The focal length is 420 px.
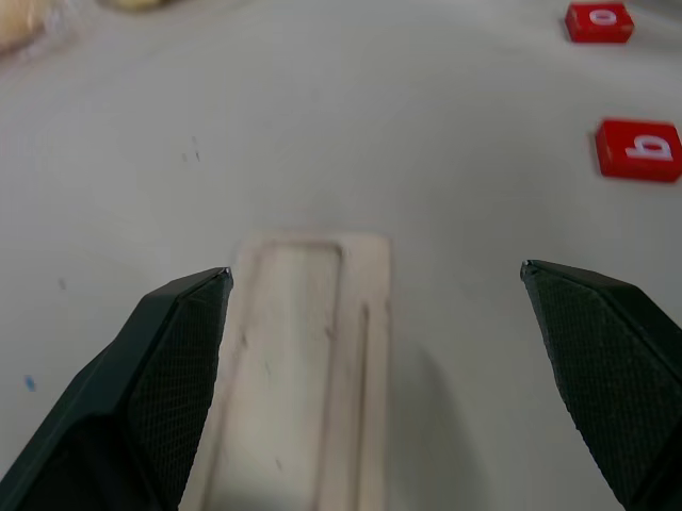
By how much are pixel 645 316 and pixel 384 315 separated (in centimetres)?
9.5

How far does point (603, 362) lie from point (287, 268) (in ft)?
0.395

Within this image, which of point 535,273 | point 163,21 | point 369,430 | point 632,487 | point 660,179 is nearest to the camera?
point 632,487

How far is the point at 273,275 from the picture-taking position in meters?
0.169

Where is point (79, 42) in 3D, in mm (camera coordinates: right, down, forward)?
(-189, -154, 295)

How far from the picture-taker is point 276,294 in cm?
16.4

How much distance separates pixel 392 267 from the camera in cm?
16.6

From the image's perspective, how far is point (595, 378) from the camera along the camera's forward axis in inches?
2.90

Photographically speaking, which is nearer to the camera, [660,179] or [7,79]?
[660,179]

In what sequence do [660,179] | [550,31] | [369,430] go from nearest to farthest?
[369,430]
[660,179]
[550,31]

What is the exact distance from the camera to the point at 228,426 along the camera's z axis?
137mm

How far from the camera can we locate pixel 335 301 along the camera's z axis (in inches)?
6.30

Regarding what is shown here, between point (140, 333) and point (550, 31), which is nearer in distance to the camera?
point (140, 333)

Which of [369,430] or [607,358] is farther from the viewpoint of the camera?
[369,430]

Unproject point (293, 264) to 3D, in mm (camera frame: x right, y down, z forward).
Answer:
(-20, 3, 171)

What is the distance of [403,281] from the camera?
0.162m

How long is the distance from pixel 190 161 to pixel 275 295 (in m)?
0.095

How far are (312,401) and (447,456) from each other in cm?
4.5

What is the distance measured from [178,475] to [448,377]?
9.4 cm

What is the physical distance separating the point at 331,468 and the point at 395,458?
20 millimetres

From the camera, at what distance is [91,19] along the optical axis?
0.312 m

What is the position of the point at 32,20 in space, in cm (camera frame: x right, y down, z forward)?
(-22.2, -16.8, 29.3)

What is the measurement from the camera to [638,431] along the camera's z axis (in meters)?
0.063
